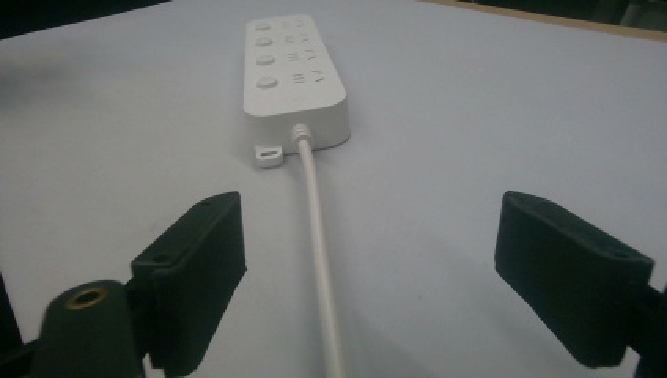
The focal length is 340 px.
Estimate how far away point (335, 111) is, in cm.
21.2
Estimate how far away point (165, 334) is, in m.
0.065
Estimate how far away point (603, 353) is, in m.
0.068
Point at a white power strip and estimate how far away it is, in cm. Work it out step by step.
Pixel: (294, 95)
Edges: (245, 97), (337, 77)
Size in pixels = sqrt((337 - 245)^2 + (97 - 77)^2) = 94 px
Actual size: about 6.4 cm
Distance from the camera = focal length * actual size / size in pixels = 340 * 6.4 / 94 = 23.1 cm
